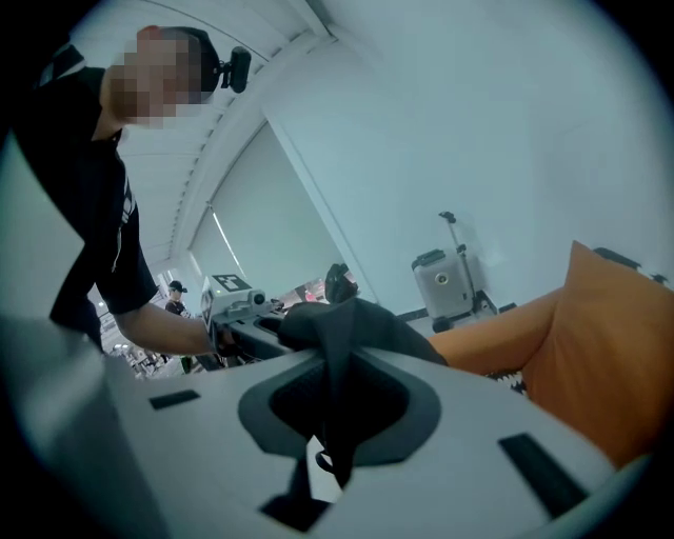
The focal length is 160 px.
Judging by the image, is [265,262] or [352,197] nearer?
[352,197]

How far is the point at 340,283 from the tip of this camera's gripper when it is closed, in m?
1.390

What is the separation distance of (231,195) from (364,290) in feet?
7.027

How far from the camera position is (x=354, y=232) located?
1242 millimetres

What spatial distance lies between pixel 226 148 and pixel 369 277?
7.324 ft

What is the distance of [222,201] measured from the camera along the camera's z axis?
1.911 m

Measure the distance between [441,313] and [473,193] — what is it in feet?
2.805

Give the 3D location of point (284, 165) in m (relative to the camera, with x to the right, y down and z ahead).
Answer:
(-0.595, -1.057, 1.426)

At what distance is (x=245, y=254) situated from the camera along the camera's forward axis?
2.076 metres

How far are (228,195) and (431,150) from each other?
242.6 centimetres

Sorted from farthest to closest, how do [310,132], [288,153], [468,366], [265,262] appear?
[265,262]
[288,153]
[310,132]
[468,366]

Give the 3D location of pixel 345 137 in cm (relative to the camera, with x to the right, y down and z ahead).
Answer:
(2.4, -98.3, 99.9)

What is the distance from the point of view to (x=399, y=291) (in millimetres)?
1275

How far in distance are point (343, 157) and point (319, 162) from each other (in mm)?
206

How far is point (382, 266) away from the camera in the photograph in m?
1.257

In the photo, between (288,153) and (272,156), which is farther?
(272,156)

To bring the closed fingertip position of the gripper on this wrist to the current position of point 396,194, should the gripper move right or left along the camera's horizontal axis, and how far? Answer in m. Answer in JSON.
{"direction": "right", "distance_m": 0.386}

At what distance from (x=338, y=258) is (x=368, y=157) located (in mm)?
943

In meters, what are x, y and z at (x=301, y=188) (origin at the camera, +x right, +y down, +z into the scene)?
(-0.405, -0.786, 1.458)

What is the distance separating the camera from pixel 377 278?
4.293ft

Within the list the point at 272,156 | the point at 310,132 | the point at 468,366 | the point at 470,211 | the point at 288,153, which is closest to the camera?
the point at 468,366

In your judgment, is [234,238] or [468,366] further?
[234,238]

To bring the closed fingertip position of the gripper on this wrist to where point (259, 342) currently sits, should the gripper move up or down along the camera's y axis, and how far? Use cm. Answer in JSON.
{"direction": "down", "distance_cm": 3.1}

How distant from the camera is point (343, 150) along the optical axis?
1041mm

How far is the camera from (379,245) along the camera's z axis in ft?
3.971

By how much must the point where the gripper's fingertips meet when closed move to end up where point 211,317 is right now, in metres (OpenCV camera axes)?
(-0.176, 0.015, 0.073)

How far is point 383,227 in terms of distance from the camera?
115.2 cm
